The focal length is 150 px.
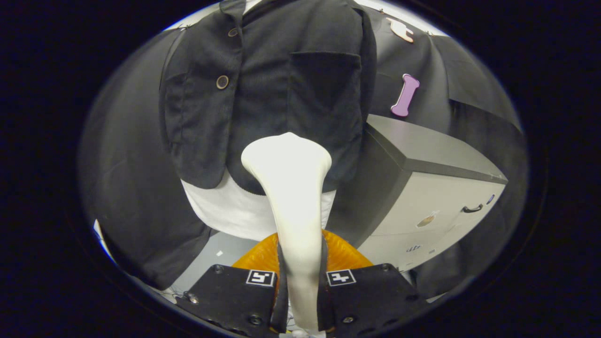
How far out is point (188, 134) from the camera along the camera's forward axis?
0.188 metres

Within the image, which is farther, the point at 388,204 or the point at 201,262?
the point at 201,262

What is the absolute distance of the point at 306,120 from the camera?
179mm

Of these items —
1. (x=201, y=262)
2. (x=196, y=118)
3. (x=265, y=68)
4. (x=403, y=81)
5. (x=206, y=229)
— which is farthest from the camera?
(x=206, y=229)

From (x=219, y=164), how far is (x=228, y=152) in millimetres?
28

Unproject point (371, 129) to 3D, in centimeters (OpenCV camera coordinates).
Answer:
(10.6, -7.5, 21.7)

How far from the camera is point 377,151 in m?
0.193

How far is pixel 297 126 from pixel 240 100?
91mm

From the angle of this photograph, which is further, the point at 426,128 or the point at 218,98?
the point at 426,128

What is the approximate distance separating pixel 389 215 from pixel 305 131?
172 millimetres

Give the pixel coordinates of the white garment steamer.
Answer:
(293, 188)

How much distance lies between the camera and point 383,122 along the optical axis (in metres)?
0.280

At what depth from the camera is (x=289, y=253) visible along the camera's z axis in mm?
97

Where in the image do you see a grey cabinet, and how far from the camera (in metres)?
(432, 188), 0.145 metres

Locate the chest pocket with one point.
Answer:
[323, 80]

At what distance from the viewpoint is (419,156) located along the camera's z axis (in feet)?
0.443

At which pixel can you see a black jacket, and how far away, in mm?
(277, 89), 162 mm

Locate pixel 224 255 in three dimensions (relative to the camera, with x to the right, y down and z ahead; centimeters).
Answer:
(-65.9, 79.0, 91.1)

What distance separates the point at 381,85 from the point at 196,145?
0.813 meters

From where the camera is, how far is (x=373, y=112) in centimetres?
67.1

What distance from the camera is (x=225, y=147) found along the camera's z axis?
0.197m
